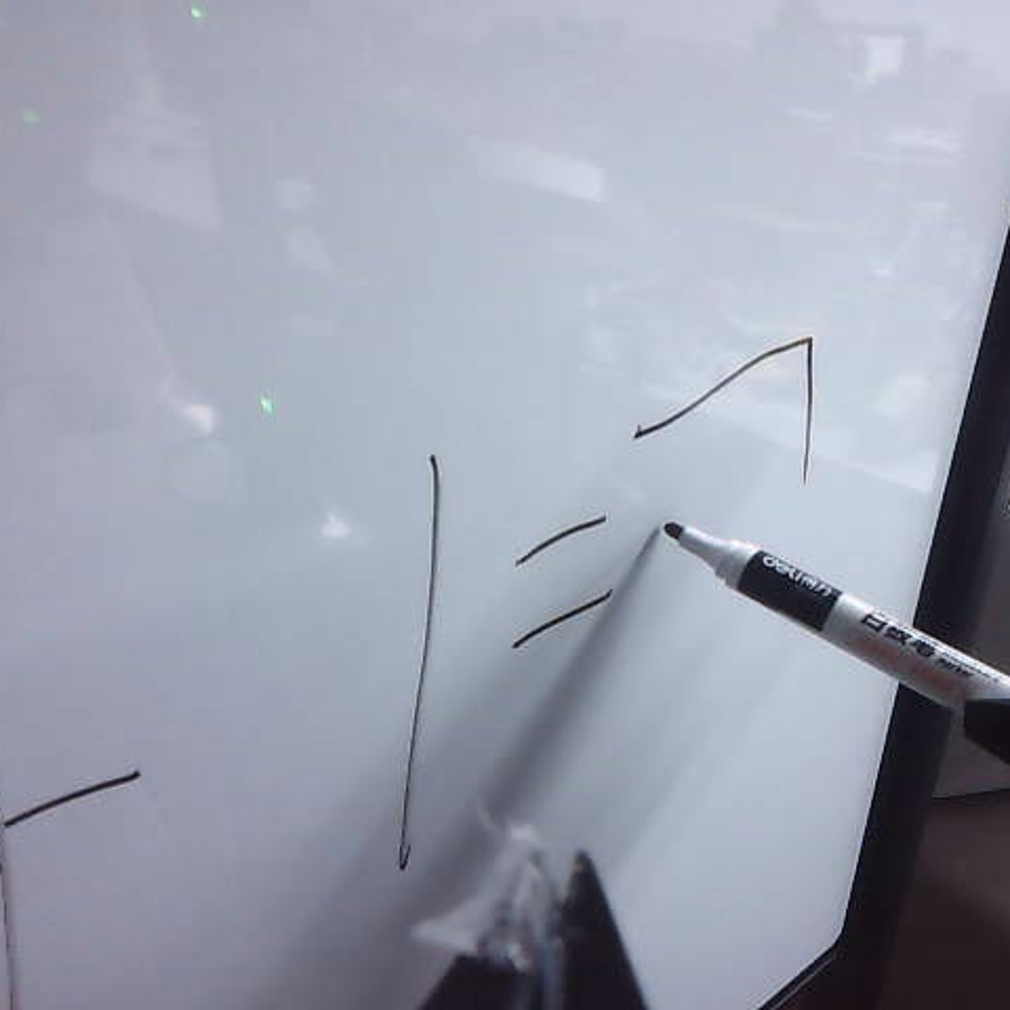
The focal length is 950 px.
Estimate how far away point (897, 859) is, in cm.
54.1
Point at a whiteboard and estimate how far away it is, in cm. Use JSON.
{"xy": [341, 289], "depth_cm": 20.1}
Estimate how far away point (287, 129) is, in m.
0.182
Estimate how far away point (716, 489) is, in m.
0.316
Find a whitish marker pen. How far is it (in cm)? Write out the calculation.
Pixel: (931, 668)
Opposite edges: (665, 530), (988, 697)
Span in pixels = √((988 − 665)² + (697 − 530)²) = 364 px
Actual span ≈ 10.8 cm
Distance = focal length × actual span / span in pixels = 950 × 10.8 / 364 = 28.2 cm
